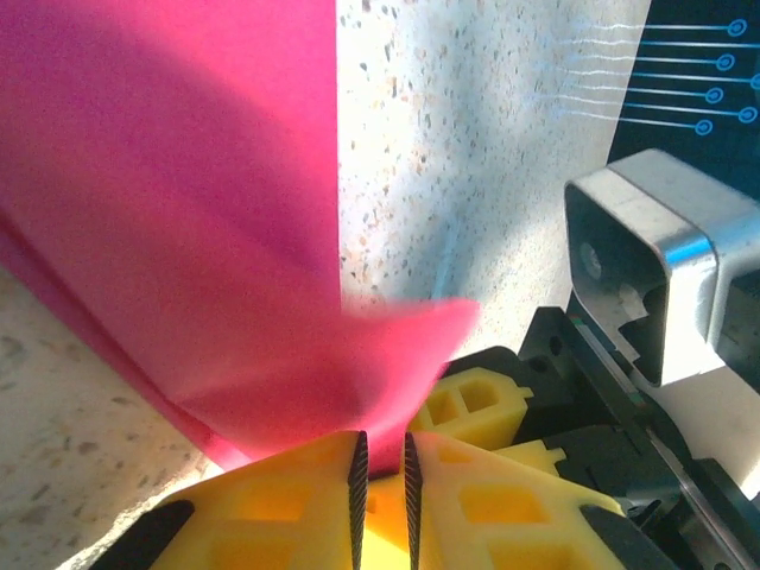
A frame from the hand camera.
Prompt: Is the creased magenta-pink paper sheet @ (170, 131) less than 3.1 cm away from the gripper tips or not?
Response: no

